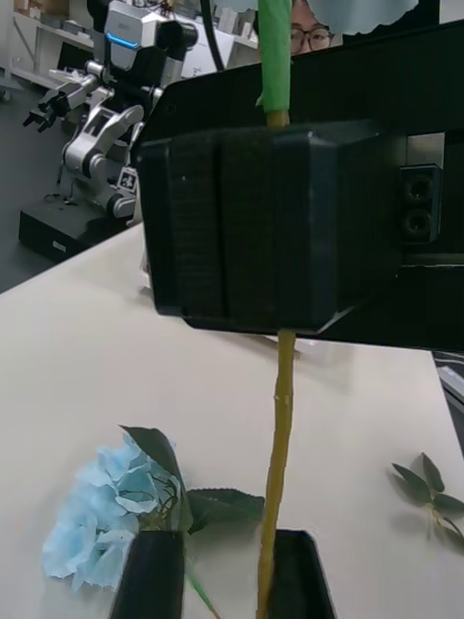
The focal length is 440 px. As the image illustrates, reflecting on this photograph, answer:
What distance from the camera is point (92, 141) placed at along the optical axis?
2153 mm

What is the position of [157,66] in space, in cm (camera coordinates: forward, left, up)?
(208.3, 35.0, 114.6)

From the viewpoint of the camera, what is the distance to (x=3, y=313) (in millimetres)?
598

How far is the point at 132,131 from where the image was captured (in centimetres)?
232.8

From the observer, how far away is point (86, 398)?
20.14 inches

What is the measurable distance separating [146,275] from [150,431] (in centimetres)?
40.8

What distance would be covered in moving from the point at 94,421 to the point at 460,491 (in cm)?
48.7

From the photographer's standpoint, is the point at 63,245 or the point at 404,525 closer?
the point at 404,525

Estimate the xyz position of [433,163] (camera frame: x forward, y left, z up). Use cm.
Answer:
(9.0, -4.1, 3.0)

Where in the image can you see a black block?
(263,229)

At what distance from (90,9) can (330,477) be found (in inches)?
96.00

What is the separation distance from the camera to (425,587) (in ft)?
1.425

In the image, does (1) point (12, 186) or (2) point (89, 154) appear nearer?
(2) point (89, 154)

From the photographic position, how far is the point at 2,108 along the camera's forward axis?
4.691 m

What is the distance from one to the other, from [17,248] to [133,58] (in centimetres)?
110.5

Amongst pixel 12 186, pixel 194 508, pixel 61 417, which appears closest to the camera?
pixel 194 508

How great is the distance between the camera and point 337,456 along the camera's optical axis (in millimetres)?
564

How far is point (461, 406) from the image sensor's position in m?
2.299
